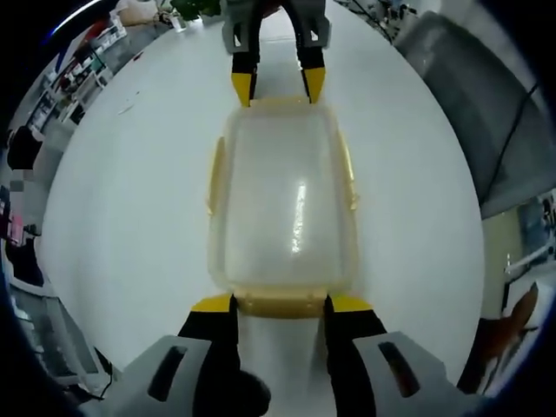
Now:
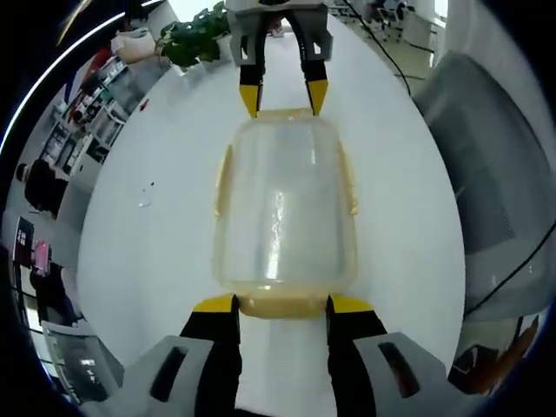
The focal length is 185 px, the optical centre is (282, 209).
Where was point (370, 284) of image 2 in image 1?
[366, 130]
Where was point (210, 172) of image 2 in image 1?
[200, 68]
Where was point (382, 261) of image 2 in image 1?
[375, 115]
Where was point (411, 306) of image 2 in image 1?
[420, 166]
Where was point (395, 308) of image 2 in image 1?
[403, 163]
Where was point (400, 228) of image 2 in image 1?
[387, 99]
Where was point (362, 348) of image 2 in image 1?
on the gripper
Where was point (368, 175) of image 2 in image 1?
[351, 66]
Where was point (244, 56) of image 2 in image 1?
moved
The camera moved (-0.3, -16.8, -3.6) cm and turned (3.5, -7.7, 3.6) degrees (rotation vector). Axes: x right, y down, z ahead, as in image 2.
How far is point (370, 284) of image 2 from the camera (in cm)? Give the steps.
In image 1: (366, 130)
Lens distortion: too large to triangulate
Depth ≈ 19.2 cm
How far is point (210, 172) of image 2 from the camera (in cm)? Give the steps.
In image 1: (200, 68)
Lens distortion: too large to triangulate
Depth ≈ 31.0 cm
